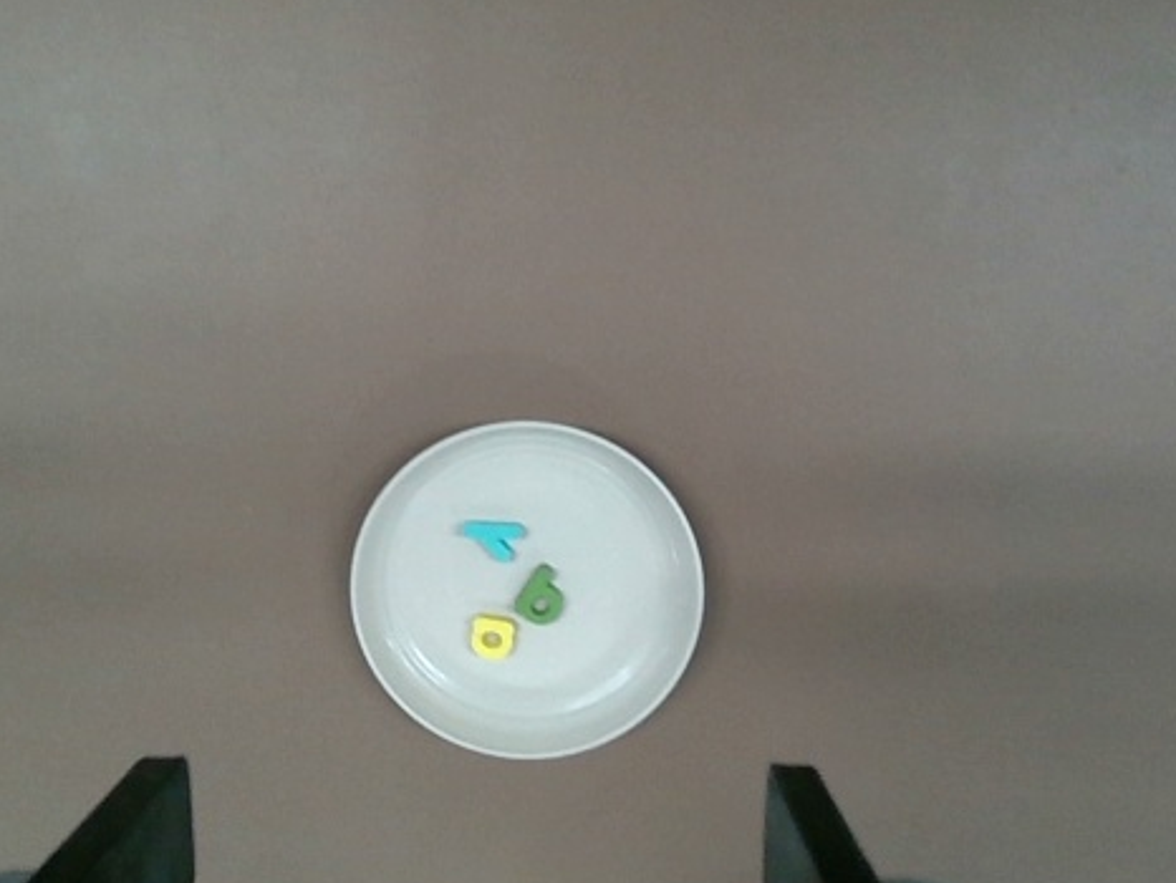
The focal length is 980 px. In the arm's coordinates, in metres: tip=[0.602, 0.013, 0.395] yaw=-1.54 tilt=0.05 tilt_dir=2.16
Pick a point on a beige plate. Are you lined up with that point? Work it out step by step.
Beige plate: pixel (609, 503)
Where the gripper would land: (554, 440)
Offset right in the picture ≈ 0.030 m
Offset up in the picture ≈ -0.038 m
Picture right, in the arm's axes = (cos(yaw), sin(yaw)) = (cos(-1.54), sin(-1.54)) = (0.031, -1.000)
Picture up, in the arm's axes = (-sin(yaw), cos(yaw)) = (1.000, 0.031)
Move = offset right · picture right + offset up · picture up = 0.030 · (0.031, -1.000) + (-0.038) · (1.000, 0.031) = (-0.037, -0.031) m
New position = tip + move = (0.602, 0.013) + (-0.037, -0.031) = (0.565, -0.018) m
Distance to move = √((-0.037)² + (-0.031)²) = 0.048 m
Lined up (within 0.02 m)? 0.048 ≥ 0.02, so no
